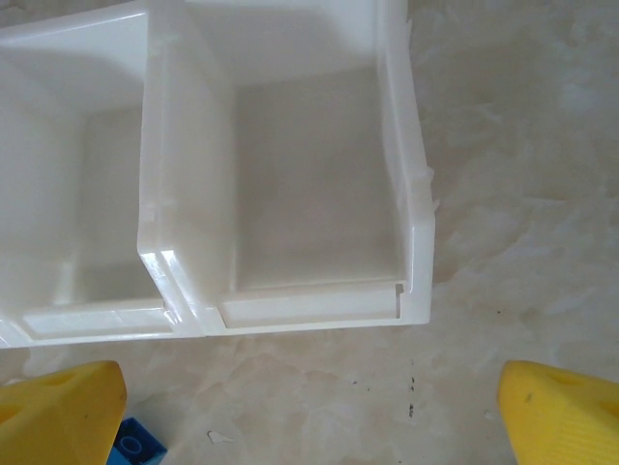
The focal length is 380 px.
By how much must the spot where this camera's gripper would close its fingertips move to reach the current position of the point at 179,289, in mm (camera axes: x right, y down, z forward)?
(-64, -10, 92)

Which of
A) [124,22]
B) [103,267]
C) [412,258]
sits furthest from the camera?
[103,267]

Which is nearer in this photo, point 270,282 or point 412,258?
point 412,258

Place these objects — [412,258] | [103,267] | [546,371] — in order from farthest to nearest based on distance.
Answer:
[103,267] > [412,258] > [546,371]

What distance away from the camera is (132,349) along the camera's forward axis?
24.6 centimetres

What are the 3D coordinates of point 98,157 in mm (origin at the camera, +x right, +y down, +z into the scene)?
(-157, -59, 280)

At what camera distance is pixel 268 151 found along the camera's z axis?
257mm

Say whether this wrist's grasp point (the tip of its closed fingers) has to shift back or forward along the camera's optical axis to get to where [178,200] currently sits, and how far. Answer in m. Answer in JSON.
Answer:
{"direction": "forward", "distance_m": 0.081}

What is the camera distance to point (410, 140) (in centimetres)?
16.2

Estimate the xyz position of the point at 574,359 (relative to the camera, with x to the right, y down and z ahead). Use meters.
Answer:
(0.141, 0.066, 0.201)

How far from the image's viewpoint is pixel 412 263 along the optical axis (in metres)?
0.17

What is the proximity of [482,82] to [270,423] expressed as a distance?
0.817 ft

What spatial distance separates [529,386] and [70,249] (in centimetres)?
28.1

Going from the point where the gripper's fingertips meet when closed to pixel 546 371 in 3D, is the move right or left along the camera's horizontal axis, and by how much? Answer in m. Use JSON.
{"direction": "right", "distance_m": 0.052}

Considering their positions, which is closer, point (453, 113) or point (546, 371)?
point (546, 371)

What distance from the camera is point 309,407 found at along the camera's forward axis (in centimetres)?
21.9

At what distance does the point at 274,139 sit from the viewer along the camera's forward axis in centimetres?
25.8

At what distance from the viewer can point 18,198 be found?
0.747 feet

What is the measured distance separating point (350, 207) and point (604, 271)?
5.73 inches

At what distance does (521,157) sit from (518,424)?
0.19m

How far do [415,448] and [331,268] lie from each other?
10.9 cm

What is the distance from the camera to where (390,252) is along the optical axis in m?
0.23

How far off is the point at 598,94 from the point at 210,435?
31.2cm

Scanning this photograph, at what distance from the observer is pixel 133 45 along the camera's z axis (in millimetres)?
223

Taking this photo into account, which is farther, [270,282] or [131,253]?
[131,253]

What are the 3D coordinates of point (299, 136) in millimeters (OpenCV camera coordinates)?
(-7, -67, 256)

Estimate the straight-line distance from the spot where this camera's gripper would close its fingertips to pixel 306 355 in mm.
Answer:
138
